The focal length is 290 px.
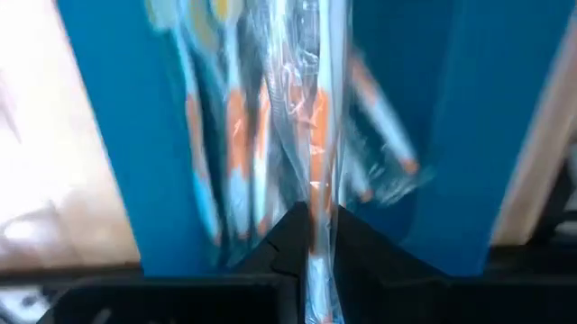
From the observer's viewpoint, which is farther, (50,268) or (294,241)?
(50,268)

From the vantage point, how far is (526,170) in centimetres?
21.1

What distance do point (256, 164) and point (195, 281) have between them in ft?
0.45

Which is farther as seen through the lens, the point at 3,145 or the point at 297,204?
the point at 3,145

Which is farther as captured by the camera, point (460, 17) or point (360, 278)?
point (460, 17)

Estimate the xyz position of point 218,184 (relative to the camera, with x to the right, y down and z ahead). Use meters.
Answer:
(-0.046, 0.012, 0.187)

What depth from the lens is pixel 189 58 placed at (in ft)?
0.51

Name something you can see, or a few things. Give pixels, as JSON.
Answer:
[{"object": "wrapped brush", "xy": [322, 135]}]

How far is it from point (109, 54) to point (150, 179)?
65mm

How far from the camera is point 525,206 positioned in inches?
8.89

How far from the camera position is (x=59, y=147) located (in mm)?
195

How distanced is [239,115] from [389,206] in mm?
122

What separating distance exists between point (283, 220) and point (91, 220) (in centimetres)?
20.4

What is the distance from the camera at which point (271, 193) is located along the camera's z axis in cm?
17.5

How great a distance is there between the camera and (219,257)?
0.677 feet

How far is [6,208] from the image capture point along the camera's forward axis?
0.22 meters

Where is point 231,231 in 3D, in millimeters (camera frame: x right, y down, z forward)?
(-41, 46, 200)

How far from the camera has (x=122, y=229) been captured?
0.23 m
